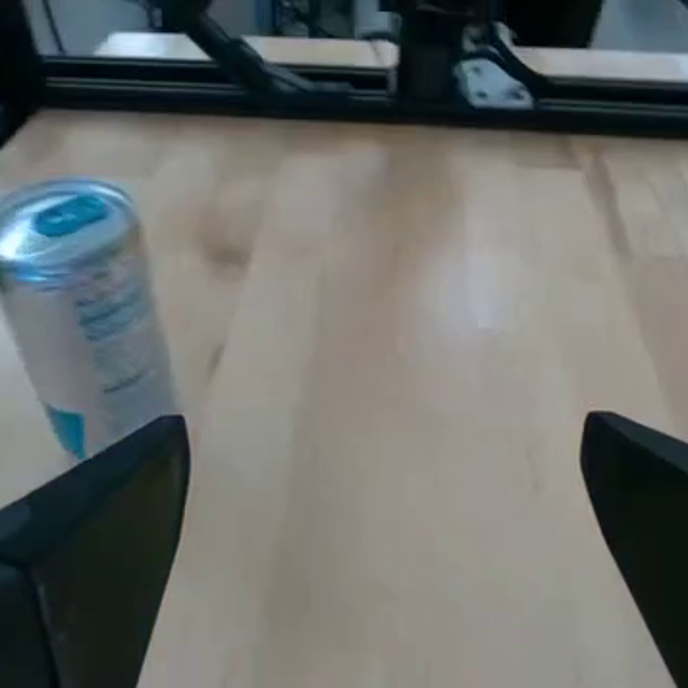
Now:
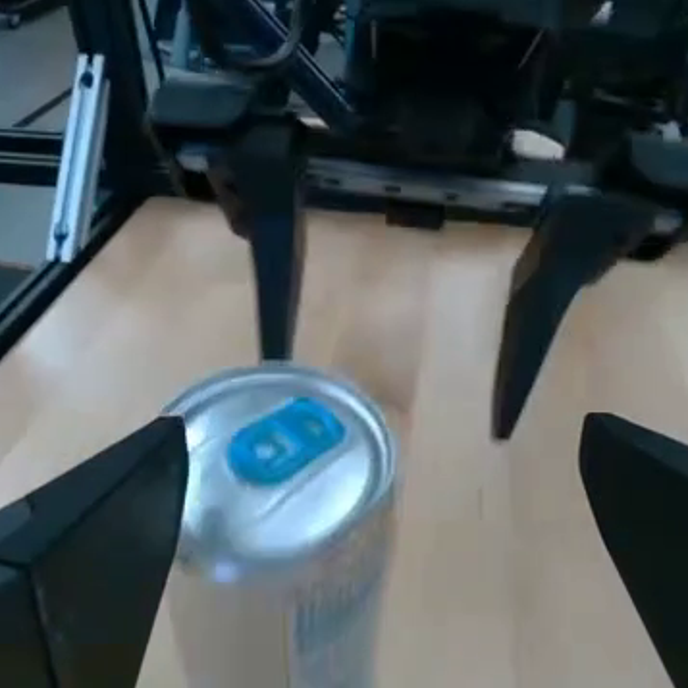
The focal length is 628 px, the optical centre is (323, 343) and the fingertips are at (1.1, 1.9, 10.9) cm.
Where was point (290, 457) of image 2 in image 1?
[70, 222]
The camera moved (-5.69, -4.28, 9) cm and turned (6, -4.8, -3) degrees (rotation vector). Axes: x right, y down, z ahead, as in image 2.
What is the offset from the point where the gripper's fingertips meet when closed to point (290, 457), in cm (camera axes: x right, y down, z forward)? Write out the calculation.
In image 1: (70, 222)
Lens distortion: small
With the camera's turn undone = (70, 222) rotated by (-6, 4.8, 3) degrees = (137, 280)
Disparity in y = 280 - 457 = -177 px
Pixels from centre = 280 - 343 = -63 px
Depth = (focal length × move down - pixels from centre × move ahead) / disparity = (628 × (-4.28) - (-63) × 9) / (-177) = (-2687.84 - (-567)) / (-177) = -2120.84 / (-177) = 12.0 cm
Right of the camera = (x - centre x) × depth / focal length = (290 - 323) × 12.0 / 628 = -0.6 cm
Down from the camera = (y - centre y) × depth / focal length = (457 - 343) × 12.0 / 628 = 2.2 cm
Offset = (right, down, depth) - fingertips = (-0.6, 2.2, 12.0) - (1.1, 1.9, 10.9) = (-1.7, 0.3, 1.1) cm
Would closing now pinch that exact spot? maybe
